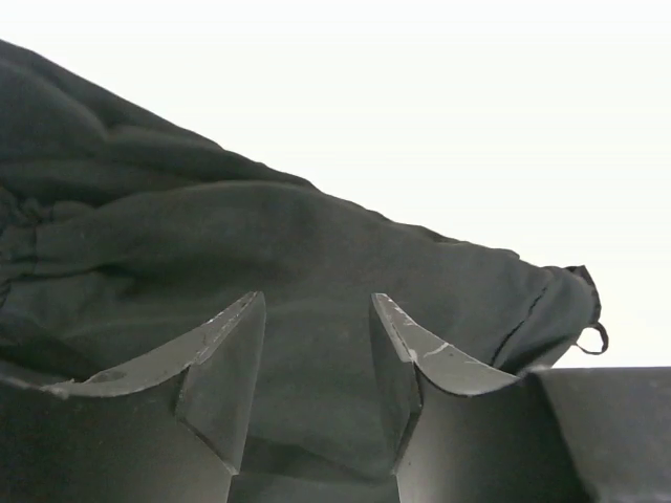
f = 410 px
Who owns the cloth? Can't tell from the photo.
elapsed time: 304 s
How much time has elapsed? 304 s
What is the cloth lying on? A white surface.
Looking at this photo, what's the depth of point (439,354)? roughly 8.9 centimeters
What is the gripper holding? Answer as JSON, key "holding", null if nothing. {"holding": null}
